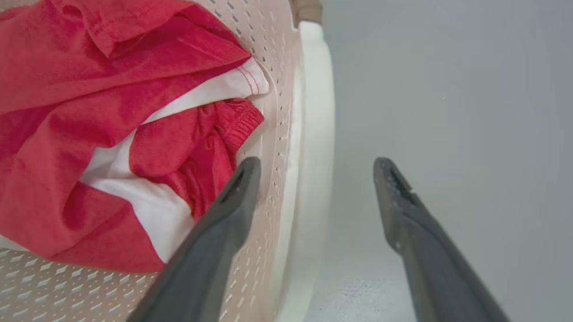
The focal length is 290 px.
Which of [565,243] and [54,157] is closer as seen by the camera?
[54,157]

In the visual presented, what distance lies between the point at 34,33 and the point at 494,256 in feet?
1.329

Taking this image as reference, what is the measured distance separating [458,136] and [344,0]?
0.171 m

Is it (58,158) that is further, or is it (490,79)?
(490,79)

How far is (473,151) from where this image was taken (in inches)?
10.24

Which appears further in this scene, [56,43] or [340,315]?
[340,315]

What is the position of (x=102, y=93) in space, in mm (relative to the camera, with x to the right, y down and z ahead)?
(-120, -44, 192)

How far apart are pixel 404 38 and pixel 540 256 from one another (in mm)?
255

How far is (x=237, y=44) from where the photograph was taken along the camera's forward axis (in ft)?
0.722

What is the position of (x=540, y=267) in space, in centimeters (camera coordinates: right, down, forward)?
(25.1, 10.7, 25.9)

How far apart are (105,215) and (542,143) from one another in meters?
0.384

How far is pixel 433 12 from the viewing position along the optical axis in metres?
0.260

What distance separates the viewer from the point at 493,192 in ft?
0.851

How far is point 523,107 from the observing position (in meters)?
0.258

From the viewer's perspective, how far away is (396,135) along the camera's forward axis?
0.264 m

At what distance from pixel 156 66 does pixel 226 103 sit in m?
0.054

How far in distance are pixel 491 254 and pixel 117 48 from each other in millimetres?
357

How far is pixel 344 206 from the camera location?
264 millimetres

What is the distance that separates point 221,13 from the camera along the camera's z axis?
196mm

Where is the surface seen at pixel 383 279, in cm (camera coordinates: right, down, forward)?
(9.0, 11.1, 26.4)

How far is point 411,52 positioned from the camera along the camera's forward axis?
0.262m
